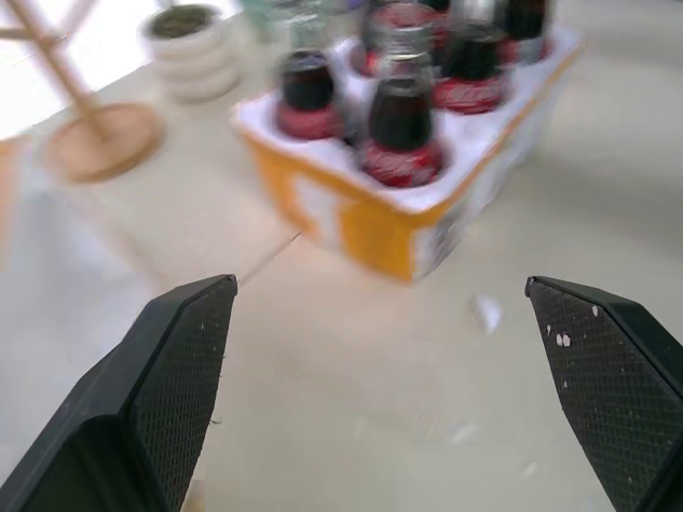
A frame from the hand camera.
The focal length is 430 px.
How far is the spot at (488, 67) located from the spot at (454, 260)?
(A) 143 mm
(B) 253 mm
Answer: (A)
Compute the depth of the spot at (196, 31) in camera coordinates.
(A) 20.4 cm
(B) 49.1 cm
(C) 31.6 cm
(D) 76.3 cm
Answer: (B)
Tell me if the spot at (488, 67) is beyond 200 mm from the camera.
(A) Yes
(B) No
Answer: (A)
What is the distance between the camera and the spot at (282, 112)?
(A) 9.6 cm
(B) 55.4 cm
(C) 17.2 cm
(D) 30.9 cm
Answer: (D)
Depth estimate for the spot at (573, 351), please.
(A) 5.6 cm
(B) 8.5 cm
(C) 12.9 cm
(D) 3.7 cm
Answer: (B)
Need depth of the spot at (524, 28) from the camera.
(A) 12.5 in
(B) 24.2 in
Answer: (A)
